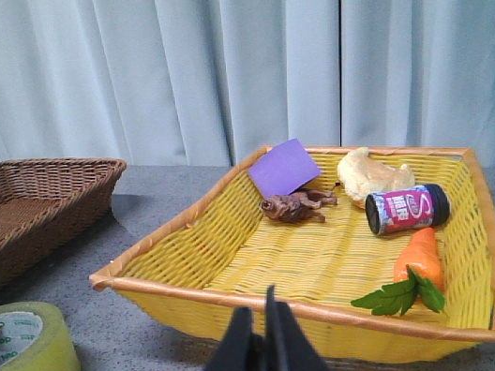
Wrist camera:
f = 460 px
Suppose the image is cut down the middle and the two halves trade places. Would the toy carrot then sit in the left-hand half?
Answer:
yes
Suppose the wrist-camera picture is spun 180 degrees. Of the purple block at pixel (x=287, y=166) or the toy carrot, which ends up closer to the image's bottom?
Answer:
the purple block
To make the centring error on the toy carrot worse, should the camera be rotated right or left?
Answer:
left
With pixel rows counted downward from the top edge, which has the larger row number, the toy carrot or the purple block at pixel (x=287, y=166)?
Answer:
the toy carrot
